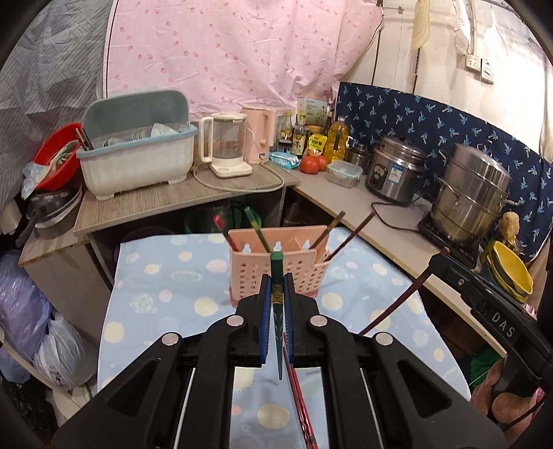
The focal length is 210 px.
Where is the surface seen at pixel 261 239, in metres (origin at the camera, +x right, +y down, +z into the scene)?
(-0.023, 0.024, 0.329)

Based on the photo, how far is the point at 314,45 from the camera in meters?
0.845

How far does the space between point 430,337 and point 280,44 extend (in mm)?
1281

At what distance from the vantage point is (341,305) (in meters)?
0.421

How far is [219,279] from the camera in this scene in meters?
0.442

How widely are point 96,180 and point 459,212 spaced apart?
113.1 centimetres

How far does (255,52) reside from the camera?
737 mm

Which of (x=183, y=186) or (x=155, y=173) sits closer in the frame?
(x=155, y=173)

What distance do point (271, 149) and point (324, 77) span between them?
0.569 meters

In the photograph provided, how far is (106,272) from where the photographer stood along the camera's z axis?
553 mm

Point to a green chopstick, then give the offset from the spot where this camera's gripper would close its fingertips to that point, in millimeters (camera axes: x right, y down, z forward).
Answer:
[277, 273], offset (0, -7, -11)

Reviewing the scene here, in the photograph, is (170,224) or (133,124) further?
(170,224)

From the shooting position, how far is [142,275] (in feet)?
1.325

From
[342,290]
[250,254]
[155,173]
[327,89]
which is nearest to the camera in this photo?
[250,254]

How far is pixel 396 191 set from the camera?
0.794 m

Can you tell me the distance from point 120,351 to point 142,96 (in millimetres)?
726

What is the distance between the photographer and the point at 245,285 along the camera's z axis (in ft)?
1.172

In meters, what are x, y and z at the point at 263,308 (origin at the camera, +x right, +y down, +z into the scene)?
(-0.006, 0.037, 0.088)
